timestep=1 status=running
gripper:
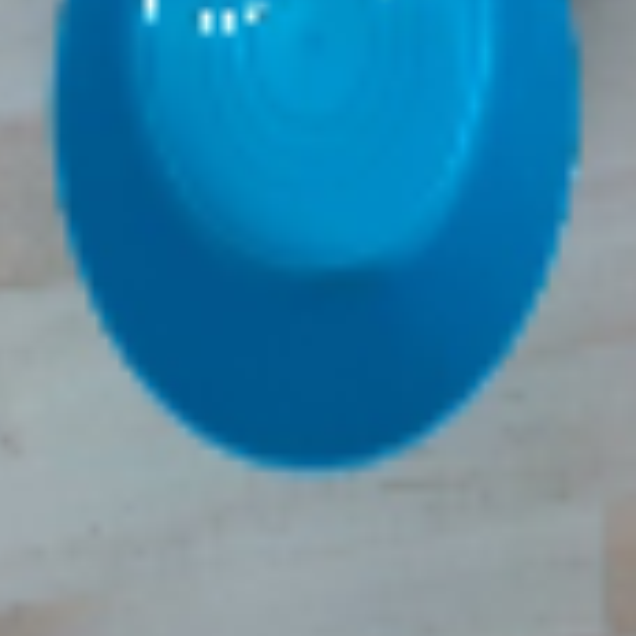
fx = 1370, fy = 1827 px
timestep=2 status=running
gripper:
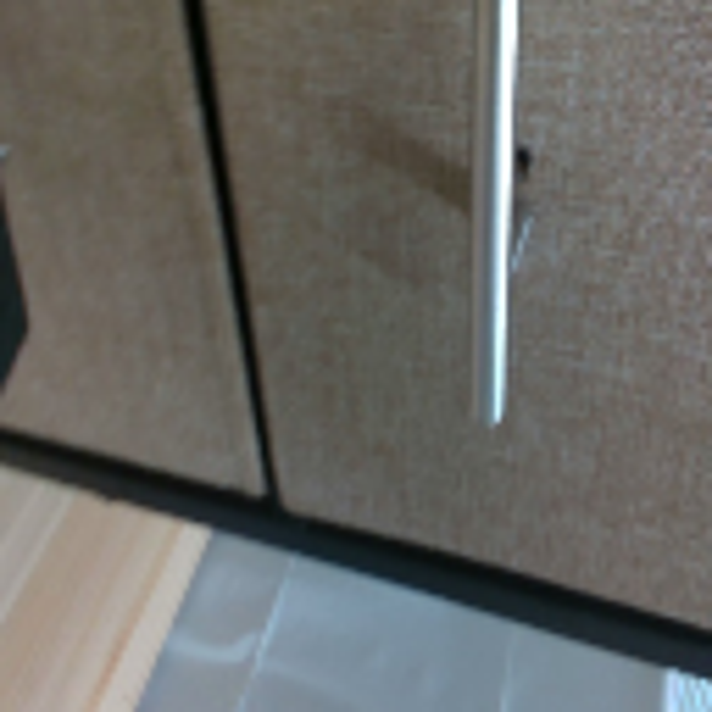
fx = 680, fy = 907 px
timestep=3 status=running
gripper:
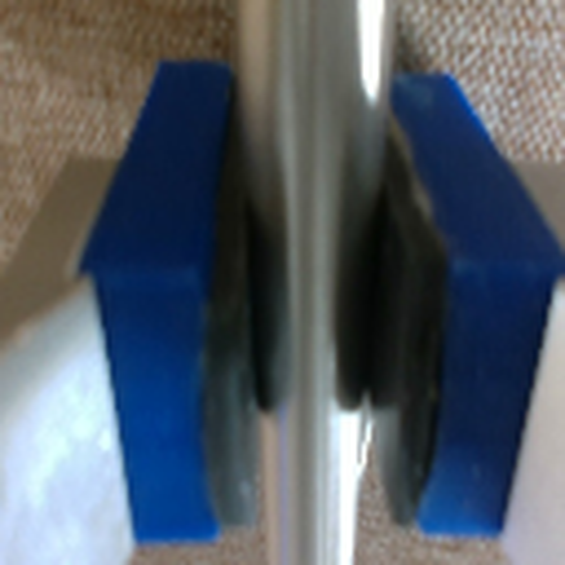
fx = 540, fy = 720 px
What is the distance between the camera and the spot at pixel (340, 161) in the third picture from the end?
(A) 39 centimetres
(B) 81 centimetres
(A) 39 centimetres
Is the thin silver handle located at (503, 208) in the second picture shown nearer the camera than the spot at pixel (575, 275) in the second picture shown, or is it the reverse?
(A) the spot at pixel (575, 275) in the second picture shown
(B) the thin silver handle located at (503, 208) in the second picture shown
(B) the thin silver handle located at (503, 208) in the second picture shown
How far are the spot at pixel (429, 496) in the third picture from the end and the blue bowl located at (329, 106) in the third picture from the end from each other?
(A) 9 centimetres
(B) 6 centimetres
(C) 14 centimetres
(A) 9 centimetres
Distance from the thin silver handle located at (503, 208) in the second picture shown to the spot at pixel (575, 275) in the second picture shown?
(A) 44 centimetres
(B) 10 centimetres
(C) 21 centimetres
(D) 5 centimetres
(D) 5 centimetres
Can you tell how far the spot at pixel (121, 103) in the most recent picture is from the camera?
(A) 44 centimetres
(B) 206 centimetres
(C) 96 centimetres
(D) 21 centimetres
(D) 21 centimetres
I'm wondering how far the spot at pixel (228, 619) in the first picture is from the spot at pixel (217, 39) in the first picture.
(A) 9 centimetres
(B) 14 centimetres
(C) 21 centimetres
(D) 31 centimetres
(B) 14 centimetres
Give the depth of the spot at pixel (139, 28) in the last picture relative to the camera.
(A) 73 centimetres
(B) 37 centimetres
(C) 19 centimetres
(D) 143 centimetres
(C) 19 centimetres
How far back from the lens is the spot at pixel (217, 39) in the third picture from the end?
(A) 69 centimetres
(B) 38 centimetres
(B) 38 centimetres
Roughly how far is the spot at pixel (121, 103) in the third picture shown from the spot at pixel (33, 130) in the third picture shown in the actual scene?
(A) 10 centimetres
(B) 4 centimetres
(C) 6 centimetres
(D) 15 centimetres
(B) 4 centimetres
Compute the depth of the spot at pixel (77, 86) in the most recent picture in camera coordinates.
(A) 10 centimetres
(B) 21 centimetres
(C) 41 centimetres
(B) 21 centimetres
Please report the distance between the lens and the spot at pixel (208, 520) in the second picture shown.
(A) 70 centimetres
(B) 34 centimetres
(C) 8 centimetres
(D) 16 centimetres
(B) 34 centimetres
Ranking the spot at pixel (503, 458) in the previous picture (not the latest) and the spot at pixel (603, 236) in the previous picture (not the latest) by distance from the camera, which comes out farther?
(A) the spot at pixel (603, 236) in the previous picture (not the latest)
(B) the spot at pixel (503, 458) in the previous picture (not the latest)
(B) the spot at pixel (503, 458) in the previous picture (not the latest)
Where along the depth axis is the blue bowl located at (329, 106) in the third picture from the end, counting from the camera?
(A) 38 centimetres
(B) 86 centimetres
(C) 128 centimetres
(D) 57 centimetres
(A) 38 centimetres
